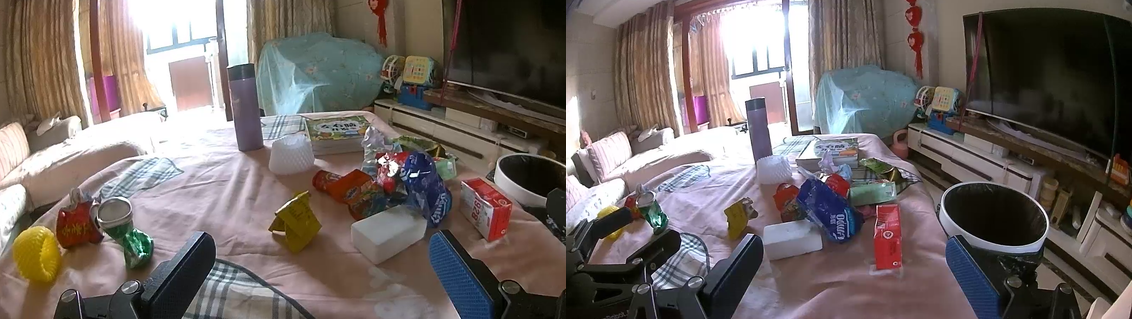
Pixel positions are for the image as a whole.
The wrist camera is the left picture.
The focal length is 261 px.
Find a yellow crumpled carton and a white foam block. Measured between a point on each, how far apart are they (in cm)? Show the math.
Yellow crumpled carton: pixel (295, 222), depth ≈ 28.1 cm
White foam block: pixel (389, 233), depth ≈ 25.7 cm
Difference in the image plane ≈ 9.9 cm
Depth difference = 28.1 − 25.7 = 2.4 cm
Total distance = √(difference in the image plane² + depth difference²) = √(9.9² + 2.4²) = 10.2 cm
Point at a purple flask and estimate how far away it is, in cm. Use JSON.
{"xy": [245, 108], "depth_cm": 54.9}
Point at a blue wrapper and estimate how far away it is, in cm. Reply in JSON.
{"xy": [429, 191], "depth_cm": 27.4}
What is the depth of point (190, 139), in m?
0.682
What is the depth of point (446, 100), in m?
1.306
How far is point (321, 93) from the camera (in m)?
1.714
